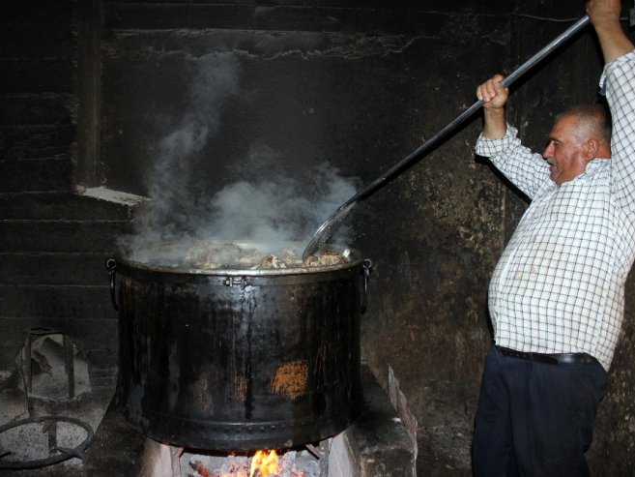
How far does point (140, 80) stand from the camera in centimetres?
390

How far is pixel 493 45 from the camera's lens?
4.10 meters

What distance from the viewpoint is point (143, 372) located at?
266 centimetres

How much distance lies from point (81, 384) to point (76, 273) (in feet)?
2.99

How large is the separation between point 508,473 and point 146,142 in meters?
3.40

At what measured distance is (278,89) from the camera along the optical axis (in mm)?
3993

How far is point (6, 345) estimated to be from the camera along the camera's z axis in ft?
12.1

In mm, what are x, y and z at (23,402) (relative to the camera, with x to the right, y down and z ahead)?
(-2248, 1257, 3784)

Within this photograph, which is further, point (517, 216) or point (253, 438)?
point (517, 216)

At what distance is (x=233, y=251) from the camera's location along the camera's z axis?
3.35 metres

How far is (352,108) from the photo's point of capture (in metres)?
4.04

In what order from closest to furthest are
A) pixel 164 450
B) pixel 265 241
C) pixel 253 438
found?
pixel 253 438 < pixel 164 450 < pixel 265 241

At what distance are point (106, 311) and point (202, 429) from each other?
1.56 meters

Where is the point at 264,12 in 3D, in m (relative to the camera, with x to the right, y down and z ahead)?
(-0.42, -1.77, 3.92)

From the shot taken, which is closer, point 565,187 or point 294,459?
point 565,187

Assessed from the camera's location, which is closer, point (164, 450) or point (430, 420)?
point (164, 450)

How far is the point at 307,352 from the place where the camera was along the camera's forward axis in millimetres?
2615

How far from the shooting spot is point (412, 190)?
414cm

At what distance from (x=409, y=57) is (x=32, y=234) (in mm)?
3178

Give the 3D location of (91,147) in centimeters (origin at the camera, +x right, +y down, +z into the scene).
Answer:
(-173, -70, 380)

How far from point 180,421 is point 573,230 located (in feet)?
7.30

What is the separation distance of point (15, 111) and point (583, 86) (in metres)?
3.89

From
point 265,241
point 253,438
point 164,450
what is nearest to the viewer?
point 253,438
